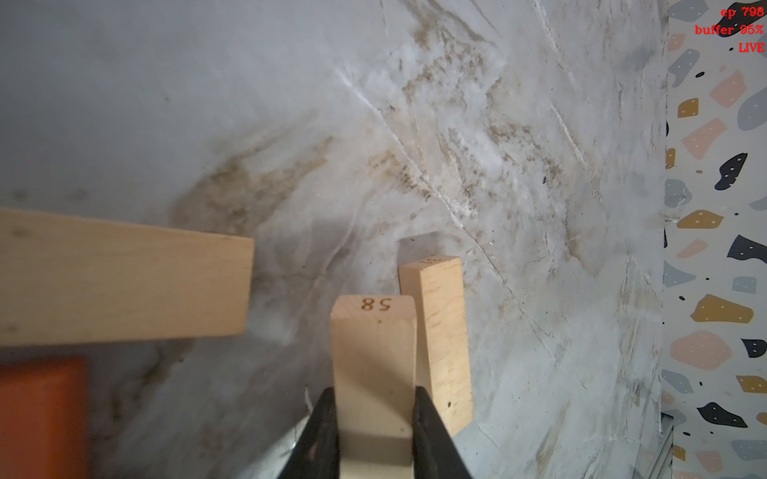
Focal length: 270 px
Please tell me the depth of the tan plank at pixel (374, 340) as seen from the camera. ~7.7cm
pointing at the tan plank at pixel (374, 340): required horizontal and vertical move 0.1cm left; 3.2cm up
